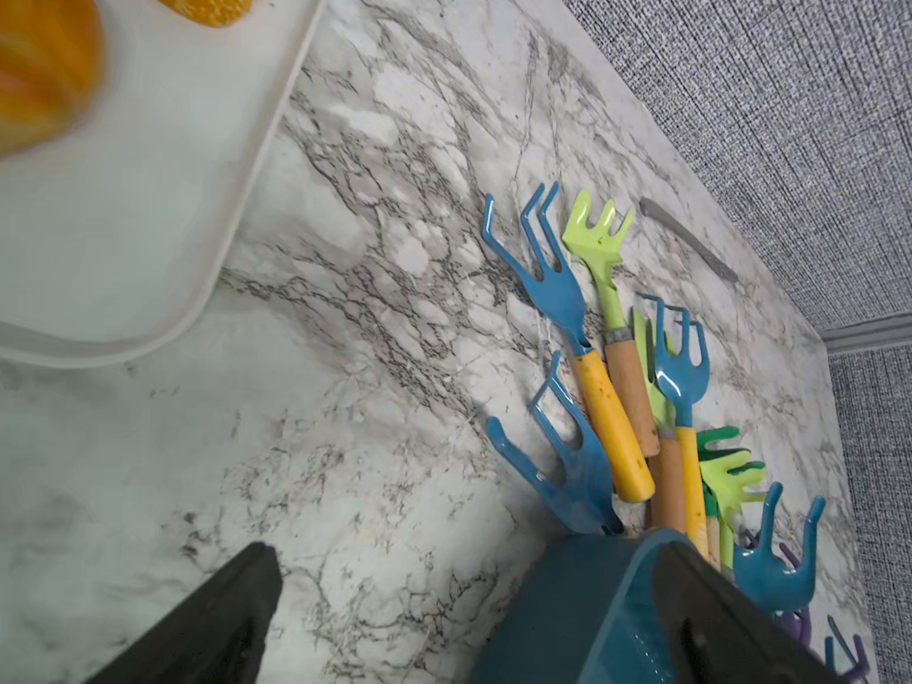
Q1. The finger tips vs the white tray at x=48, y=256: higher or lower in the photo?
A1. lower

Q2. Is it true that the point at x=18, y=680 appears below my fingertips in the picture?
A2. yes

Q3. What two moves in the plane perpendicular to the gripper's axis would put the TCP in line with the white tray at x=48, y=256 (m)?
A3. left by 0.132 m, up by 0.051 m

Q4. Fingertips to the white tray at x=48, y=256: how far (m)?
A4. approx. 0.155 m

